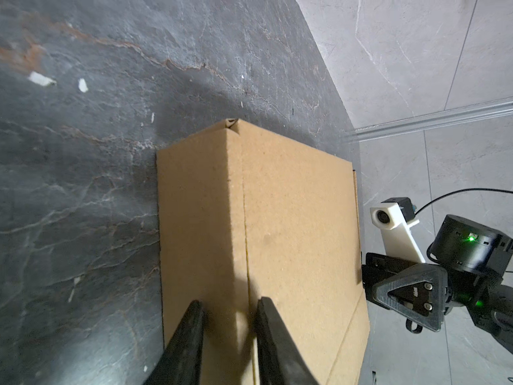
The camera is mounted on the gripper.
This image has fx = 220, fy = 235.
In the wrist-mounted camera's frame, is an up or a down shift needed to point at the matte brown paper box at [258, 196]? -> up
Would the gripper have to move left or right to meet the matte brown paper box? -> right
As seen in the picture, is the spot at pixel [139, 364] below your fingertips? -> yes
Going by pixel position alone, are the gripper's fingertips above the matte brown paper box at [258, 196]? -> no
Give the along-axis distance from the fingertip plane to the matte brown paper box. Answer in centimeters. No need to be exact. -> 3
